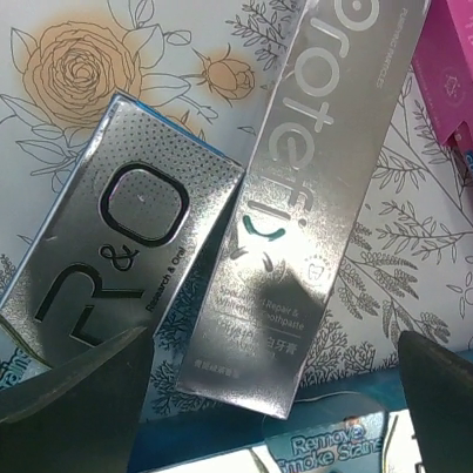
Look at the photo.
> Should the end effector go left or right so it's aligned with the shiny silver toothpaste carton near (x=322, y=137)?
right
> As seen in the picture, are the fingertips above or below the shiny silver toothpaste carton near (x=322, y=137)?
below
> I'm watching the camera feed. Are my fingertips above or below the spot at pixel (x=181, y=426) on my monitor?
above
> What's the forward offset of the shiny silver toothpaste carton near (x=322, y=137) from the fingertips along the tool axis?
roughly 5.4 centimetres
